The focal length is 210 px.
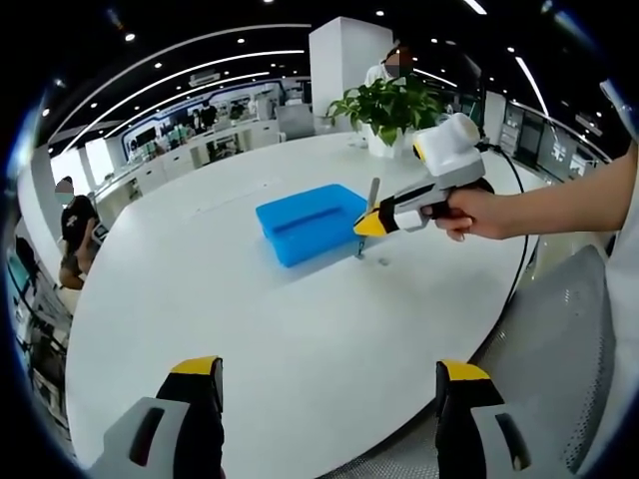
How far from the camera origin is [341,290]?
27.4 centimetres

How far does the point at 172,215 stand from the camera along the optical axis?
485 mm

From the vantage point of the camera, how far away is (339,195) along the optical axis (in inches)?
15.54

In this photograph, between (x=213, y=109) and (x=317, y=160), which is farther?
(x=213, y=109)

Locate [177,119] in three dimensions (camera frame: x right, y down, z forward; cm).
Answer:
(-375.4, -340.5, 324.0)

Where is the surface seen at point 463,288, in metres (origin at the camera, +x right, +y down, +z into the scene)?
(0.193, 0.044, 0.262)

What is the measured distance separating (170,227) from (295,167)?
43.4cm

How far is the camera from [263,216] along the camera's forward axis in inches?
13.41

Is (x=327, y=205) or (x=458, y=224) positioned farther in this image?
(x=327, y=205)

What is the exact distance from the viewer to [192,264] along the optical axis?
0.32m

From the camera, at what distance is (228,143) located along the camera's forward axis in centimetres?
382.4

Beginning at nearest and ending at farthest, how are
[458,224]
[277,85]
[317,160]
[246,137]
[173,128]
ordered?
[458,224]
[317,160]
[246,137]
[173,128]
[277,85]

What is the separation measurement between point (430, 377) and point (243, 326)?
22.7cm

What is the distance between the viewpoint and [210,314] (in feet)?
0.82

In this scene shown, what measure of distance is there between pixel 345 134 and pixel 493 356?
1242 millimetres

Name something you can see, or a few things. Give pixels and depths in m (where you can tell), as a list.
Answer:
- container (311,223): 0.386 m
- potted plant (389,105): 0.489 m
- grey chair (559,340)

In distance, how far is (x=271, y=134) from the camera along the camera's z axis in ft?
7.29

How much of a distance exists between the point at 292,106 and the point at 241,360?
2.70 meters
